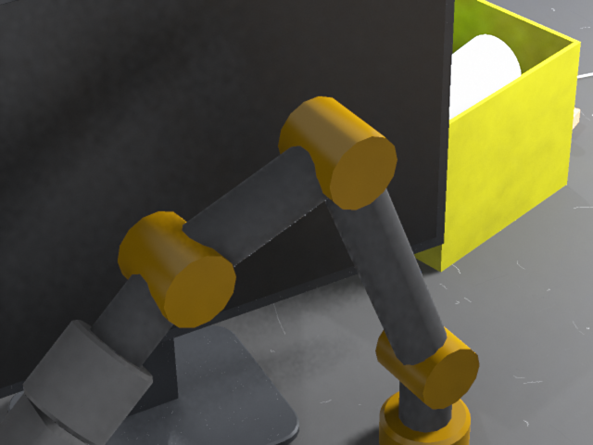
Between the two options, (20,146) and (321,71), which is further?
(321,71)

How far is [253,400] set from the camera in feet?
4.854

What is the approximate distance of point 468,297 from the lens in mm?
1604

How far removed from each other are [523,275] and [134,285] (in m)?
0.563

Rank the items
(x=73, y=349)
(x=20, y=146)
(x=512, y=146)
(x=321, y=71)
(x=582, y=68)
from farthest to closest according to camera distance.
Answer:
(x=582, y=68) → (x=512, y=146) → (x=321, y=71) → (x=20, y=146) → (x=73, y=349)

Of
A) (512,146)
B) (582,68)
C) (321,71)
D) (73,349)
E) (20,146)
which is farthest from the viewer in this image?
(582,68)

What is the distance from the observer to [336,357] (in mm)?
1538

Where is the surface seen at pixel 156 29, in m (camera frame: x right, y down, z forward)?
(-0.104, -0.143, 1.251)

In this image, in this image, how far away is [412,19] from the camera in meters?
1.366

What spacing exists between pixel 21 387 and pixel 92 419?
238 mm

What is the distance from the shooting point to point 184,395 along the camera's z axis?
148.7 centimetres

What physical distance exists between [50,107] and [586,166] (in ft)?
2.358

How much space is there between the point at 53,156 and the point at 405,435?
38.1 centimetres

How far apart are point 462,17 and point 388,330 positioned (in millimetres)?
513

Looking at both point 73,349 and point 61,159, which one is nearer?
point 73,349

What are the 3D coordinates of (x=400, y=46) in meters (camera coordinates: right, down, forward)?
(0.085, -0.143, 1.375)

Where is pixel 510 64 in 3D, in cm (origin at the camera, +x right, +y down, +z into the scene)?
(20.6, -15.3, 163.2)

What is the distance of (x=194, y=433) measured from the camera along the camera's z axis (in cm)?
144.8

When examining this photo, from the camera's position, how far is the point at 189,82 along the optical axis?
50.87 inches

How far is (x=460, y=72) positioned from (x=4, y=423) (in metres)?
0.616

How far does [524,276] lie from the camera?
1.627m

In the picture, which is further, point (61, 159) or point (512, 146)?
point (512, 146)

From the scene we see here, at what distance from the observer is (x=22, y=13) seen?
1.190 meters
